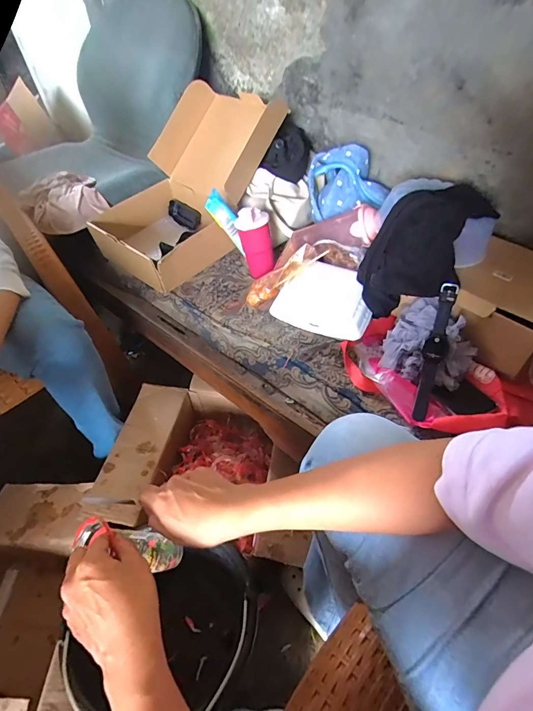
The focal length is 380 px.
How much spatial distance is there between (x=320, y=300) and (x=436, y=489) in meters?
0.43

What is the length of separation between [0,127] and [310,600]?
71.32 inches

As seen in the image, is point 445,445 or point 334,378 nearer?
point 445,445

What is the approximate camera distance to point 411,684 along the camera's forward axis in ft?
1.20

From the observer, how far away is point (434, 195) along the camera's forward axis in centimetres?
65.5

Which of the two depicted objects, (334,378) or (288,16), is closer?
(334,378)

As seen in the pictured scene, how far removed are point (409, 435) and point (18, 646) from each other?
0.85 m

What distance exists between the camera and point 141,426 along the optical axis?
2.839ft

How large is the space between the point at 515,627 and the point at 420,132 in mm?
818

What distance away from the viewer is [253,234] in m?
0.79

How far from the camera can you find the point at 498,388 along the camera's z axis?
23.90 inches

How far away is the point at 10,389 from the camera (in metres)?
0.74

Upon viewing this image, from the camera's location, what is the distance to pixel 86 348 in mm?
720

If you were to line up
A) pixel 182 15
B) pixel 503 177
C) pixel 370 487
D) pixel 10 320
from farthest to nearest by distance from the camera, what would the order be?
pixel 182 15, pixel 503 177, pixel 10 320, pixel 370 487

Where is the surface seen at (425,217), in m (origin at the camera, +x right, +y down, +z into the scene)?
(0.265, -0.229, 0.626)

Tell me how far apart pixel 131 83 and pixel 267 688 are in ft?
4.56

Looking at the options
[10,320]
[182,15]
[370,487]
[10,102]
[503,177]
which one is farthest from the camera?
[10,102]

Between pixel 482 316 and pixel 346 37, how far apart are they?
0.62 meters

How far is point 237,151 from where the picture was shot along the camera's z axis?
2.760 ft

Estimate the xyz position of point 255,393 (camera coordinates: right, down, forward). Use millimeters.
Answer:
(-22, 72, 716)

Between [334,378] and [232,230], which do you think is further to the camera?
[232,230]

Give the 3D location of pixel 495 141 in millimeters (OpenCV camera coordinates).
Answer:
(434, -406, 714)

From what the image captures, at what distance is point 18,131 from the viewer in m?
1.39
